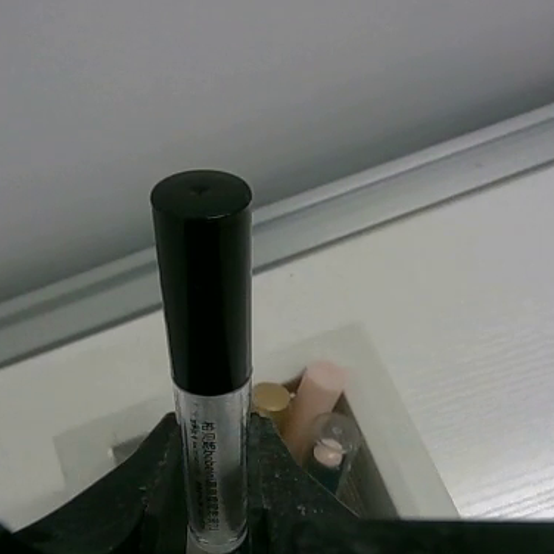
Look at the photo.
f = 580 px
The distance from the camera to the black cap at [199, 207] is eight centimetres.
End to end, the black cap at [199, 207] spans about four centimetres.
